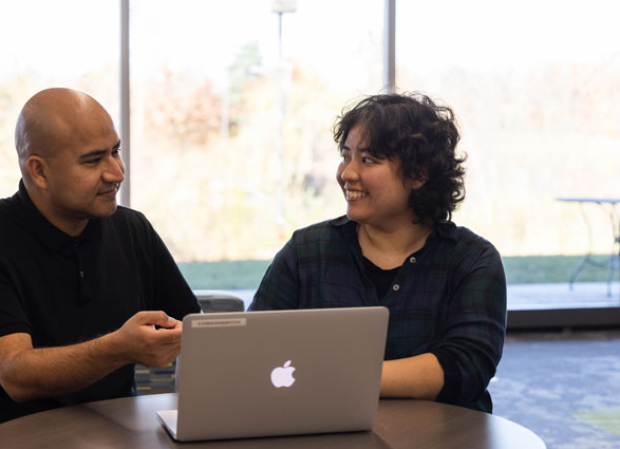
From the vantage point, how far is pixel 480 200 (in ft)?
19.2

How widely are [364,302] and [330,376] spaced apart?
1.99 feet

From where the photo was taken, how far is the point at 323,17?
547cm

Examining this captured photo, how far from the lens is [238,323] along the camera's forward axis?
1.44 metres

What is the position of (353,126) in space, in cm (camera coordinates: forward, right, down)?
(225, 11, -25)

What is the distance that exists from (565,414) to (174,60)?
2980 mm

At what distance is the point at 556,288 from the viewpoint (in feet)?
19.6

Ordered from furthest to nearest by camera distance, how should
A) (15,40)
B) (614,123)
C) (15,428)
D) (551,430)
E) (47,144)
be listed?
1. (614,123)
2. (15,40)
3. (551,430)
4. (47,144)
5. (15,428)

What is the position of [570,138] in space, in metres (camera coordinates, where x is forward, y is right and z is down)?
(6.01, 1.79, -0.59)

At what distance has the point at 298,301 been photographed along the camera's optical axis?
2.21 meters

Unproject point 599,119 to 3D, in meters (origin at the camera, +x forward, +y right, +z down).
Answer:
(6.01, 1.99, -0.72)

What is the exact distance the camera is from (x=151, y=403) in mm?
1855

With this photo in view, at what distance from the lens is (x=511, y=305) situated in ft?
19.4

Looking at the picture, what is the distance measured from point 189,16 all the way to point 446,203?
3422 mm

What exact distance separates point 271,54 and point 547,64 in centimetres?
191

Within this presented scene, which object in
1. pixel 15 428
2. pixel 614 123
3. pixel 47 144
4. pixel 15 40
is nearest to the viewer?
pixel 15 428

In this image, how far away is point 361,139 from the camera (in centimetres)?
219

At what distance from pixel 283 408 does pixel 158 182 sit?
12.9 ft

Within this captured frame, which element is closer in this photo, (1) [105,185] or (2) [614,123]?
(1) [105,185]

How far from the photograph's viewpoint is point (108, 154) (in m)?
2.13

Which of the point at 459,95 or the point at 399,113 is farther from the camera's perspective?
the point at 459,95

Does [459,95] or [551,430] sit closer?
[551,430]

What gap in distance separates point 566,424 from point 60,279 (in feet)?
8.70
